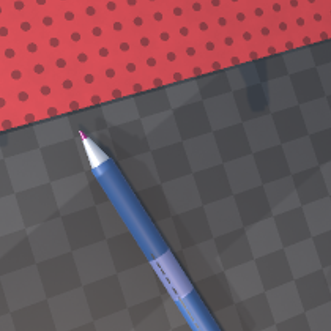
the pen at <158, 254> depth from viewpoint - 0.206 m
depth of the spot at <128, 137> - 0.217 m
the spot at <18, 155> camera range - 0.206 m
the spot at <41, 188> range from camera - 0.207 m
